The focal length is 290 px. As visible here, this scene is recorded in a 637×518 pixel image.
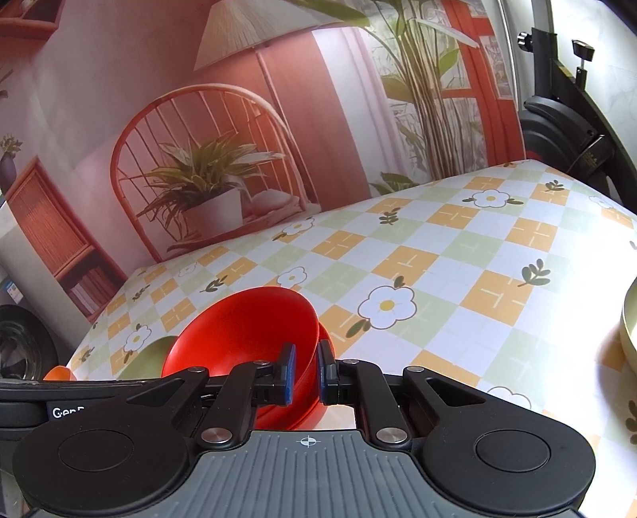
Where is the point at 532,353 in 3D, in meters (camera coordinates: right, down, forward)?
(0.174, 0.057, 0.173)

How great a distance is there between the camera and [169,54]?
397mm

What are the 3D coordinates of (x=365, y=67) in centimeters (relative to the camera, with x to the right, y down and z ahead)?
(11.5, -39.7, 45.3)

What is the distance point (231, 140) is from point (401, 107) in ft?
1.129

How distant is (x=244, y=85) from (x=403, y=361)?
0.523m

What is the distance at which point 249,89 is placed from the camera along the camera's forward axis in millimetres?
469

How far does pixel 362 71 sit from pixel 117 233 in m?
0.654

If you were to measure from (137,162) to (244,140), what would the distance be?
0.237 meters

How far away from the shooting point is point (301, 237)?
458 millimetres

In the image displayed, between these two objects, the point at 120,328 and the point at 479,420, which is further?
the point at 120,328

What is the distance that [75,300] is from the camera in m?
0.682

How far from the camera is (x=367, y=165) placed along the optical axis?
1.884 ft

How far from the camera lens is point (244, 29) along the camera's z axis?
0.391 metres

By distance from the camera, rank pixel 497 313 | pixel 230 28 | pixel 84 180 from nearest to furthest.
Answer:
pixel 497 313
pixel 230 28
pixel 84 180

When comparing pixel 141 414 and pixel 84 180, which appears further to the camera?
pixel 84 180

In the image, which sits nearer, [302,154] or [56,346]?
[302,154]

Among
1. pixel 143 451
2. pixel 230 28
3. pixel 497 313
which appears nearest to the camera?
pixel 143 451

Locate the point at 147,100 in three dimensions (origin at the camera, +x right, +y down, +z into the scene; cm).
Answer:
(-30.7, -34.7, 44.6)

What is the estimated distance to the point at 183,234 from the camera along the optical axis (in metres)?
0.659

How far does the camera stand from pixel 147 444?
1.93 inches

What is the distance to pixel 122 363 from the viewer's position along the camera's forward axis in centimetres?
36.7

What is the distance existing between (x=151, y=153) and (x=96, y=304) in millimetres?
487

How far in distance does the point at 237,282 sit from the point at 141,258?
1.371 feet
